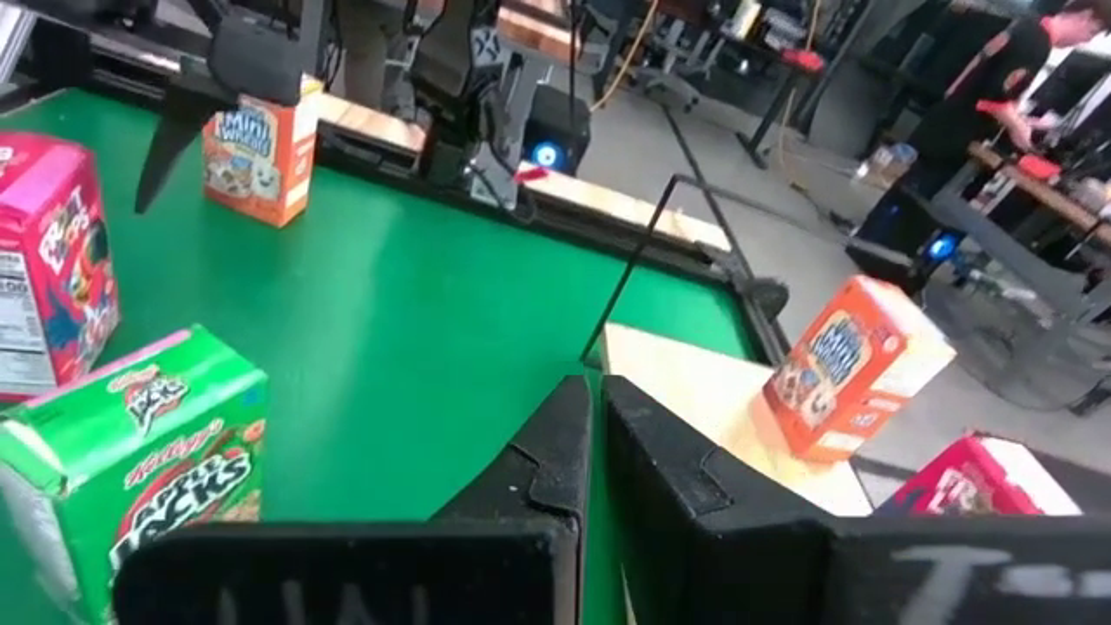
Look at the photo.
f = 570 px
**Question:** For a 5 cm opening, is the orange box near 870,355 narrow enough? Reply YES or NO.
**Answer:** NO

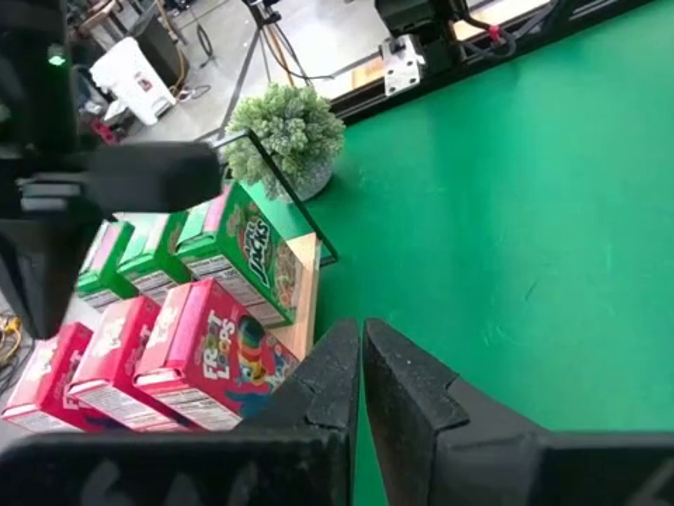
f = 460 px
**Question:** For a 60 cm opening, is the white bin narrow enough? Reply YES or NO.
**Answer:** YES

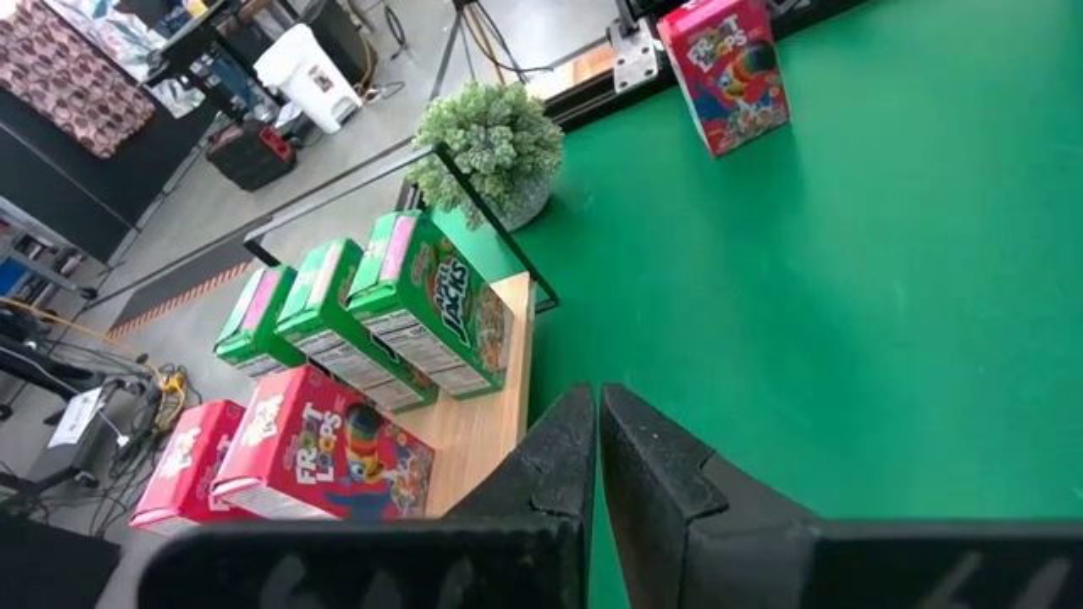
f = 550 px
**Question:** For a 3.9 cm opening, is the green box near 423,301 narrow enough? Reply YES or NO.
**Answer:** NO

